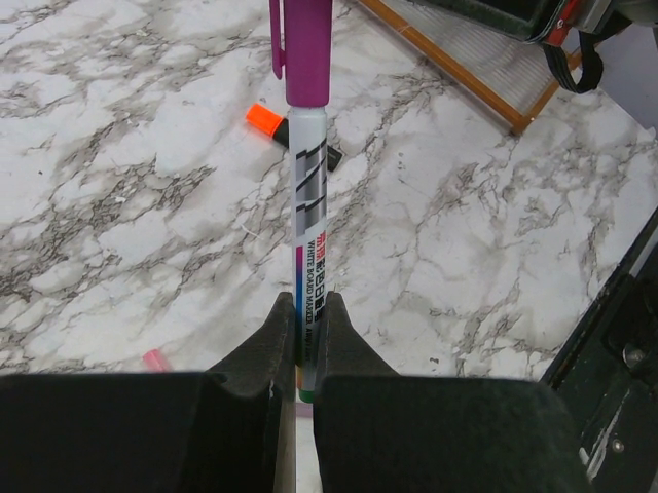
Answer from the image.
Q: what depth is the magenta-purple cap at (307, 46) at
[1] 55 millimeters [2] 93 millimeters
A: 2
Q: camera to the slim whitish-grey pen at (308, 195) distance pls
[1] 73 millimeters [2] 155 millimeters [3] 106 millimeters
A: 3
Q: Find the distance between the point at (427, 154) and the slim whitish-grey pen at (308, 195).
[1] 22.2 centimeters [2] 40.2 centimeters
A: 2
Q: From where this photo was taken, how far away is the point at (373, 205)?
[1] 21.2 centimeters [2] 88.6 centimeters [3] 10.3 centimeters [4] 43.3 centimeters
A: 4
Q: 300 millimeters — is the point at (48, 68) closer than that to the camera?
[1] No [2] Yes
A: 1
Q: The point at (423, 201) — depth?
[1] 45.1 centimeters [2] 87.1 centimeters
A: 1
